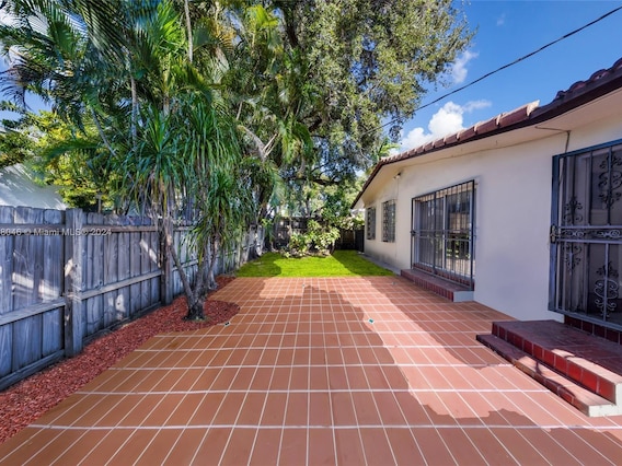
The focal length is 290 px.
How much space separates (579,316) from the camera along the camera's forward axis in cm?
330

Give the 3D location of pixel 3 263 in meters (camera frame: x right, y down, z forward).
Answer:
(-2.79, 0.27, 2.71)

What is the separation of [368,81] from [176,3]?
6619 mm

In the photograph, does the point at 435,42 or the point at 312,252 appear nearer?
the point at 435,42

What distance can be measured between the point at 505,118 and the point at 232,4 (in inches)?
225

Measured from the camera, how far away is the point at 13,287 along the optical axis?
280 centimetres

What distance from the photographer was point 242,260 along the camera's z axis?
1058cm

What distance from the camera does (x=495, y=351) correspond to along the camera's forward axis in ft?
11.0

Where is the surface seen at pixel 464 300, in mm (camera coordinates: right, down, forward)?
(2985, 1303, 5398)

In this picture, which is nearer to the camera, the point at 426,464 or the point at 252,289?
the point at 426,464

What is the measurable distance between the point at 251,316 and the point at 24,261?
288cm

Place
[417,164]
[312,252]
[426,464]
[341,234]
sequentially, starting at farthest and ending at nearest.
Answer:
1. [341,234]
2. [312,252]
3. [417,164]
4. [426,464]

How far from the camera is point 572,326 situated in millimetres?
3420

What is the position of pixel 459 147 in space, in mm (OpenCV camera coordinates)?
(2720, -1568, 5105)

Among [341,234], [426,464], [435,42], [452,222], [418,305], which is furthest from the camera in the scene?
[341,234]

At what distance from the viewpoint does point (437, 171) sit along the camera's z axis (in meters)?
6.84

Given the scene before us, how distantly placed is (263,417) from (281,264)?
28.3 ft

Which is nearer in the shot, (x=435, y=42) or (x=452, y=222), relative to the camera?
(x=452, y=222)

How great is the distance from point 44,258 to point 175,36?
321 cm

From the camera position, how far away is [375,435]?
82.1 inches

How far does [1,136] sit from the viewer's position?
10.6 m

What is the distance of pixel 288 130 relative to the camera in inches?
239

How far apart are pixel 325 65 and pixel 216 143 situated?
6.20 meters
